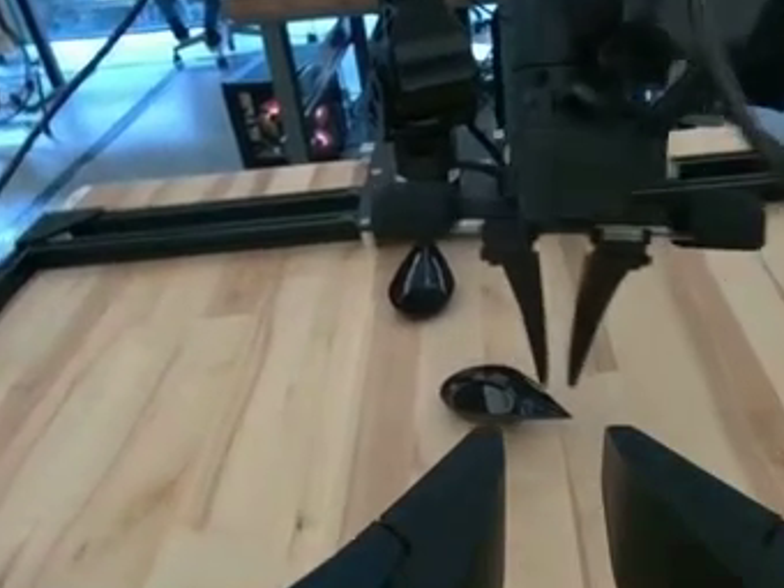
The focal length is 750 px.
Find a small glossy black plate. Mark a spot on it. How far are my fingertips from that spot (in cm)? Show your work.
Where the fingertips would meet: pixel (558, 465), depth ≈ 11.0 cm
Small glossy black plate: pixel (490, 393), depth ≈ 45.9 cm
Forward = object depth - fingertip depth = 45.9 - 11.0 = 34.9 cm
Right of the fingertips ≈ -1.0 cm
Down from the fingertips ≈ 1.7 cm
Straight-line distance = sqrt(forward^2 + right^2 + down^2) = sqrt(34.9^2 + (-1.0)^2 + 1.7^2) = 35.0 cm
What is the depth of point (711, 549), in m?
0.07
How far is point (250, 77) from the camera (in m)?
2.44
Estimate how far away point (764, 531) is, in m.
0.07
